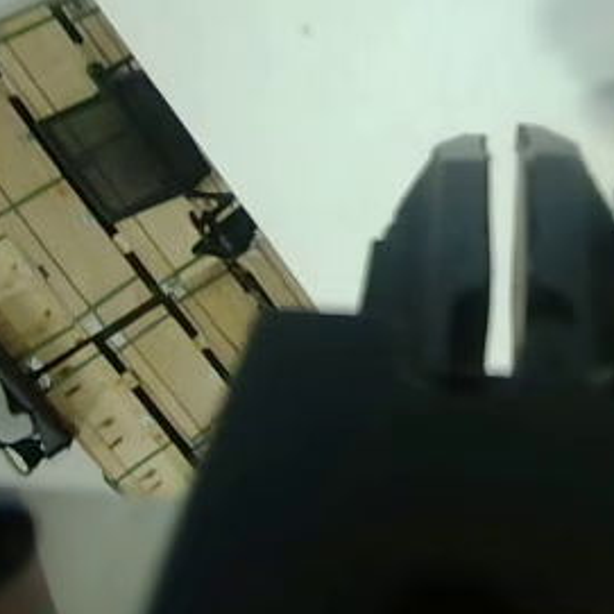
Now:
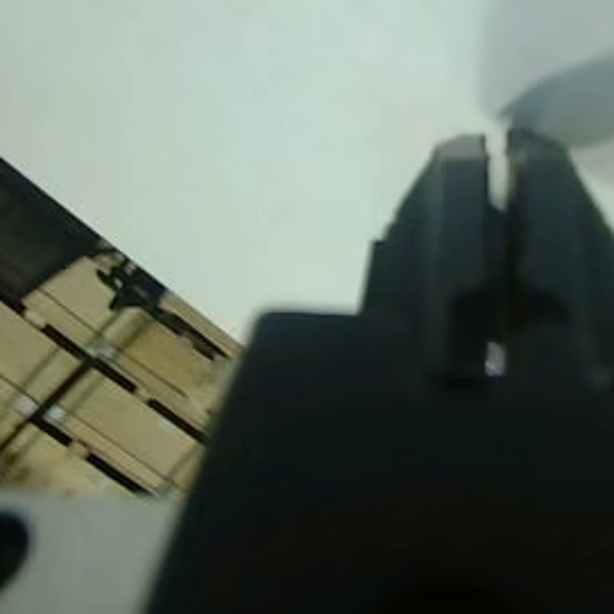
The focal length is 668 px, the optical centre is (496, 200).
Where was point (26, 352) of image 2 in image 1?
[106, 273]
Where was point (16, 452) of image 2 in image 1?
[73, 367]
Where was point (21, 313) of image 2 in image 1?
[111, 235]
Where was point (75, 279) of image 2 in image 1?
[169, 215]
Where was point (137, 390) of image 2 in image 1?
[196, 336]
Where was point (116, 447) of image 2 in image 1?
[164, 387]
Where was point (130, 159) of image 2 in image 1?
[338, 105]
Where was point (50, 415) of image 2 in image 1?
[112, 340]
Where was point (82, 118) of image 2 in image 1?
[292, 37]
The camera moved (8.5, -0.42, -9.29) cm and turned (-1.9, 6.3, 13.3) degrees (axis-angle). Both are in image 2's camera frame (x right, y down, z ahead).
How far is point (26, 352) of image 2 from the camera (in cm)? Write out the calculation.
Match in image 1: (106, 273)
Lens distortion: small
Without the rotation = (106, 273) rotated by (1.9, -6.3, -13.3) degrees = (31, 358)
Disparity in y = 358 - 352 = 6 px, too small to triangulate
Depth ≈ 215.4 cm
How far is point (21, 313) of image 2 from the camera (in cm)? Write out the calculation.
Match in image 1: (111, 235)
Lens distortion: small
Without the rotation = (111, 235) rotated by (1.9, -6.3, -13.3) degrees = (26, 317)
Disparity in x = 26 - 21 = 5 px, too small to triangulate
Depth ≈ 213.9 cm
